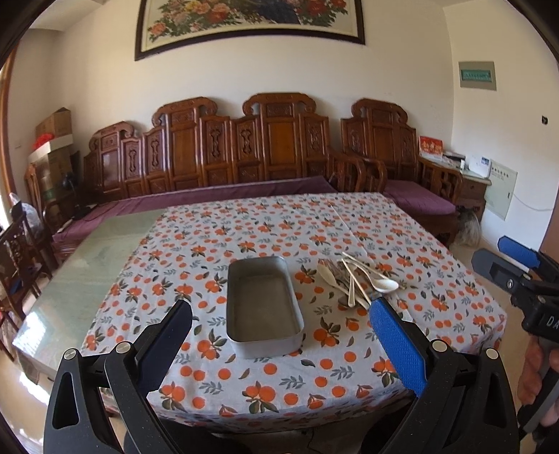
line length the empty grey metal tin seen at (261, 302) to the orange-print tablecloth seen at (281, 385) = 182 mm
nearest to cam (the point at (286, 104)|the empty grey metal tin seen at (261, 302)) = the empty grey metal tin seen at (261, 302)
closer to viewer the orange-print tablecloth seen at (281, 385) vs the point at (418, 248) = the orange-print tablecloth seen at (281, 385)
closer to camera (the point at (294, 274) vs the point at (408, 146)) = the point at (294, 274)
